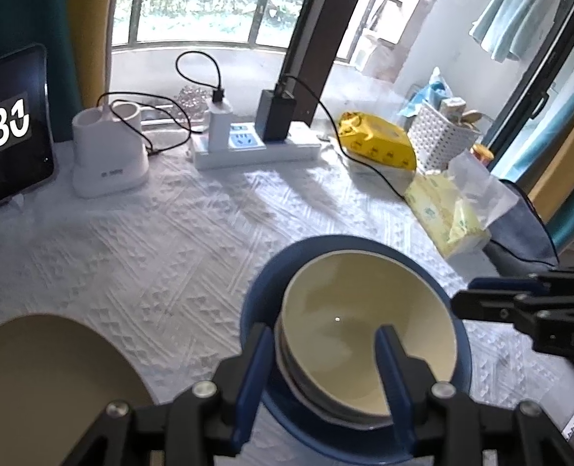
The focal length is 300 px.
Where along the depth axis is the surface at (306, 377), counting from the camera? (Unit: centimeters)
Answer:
14.1
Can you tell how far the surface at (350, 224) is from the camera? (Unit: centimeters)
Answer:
37.1
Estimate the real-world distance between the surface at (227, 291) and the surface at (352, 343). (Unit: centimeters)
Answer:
12.2
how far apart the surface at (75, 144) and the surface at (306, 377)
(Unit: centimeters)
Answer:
36.1
